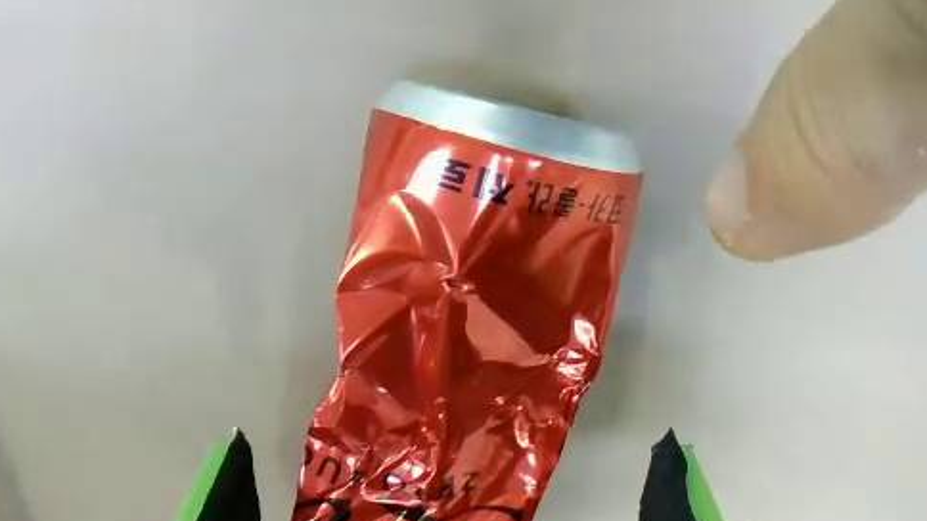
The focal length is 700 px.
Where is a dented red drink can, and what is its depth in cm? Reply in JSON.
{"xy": [485, 263], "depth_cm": 11.6}
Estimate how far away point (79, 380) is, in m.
0.171
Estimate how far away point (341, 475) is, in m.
0.129
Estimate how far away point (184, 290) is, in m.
0.163
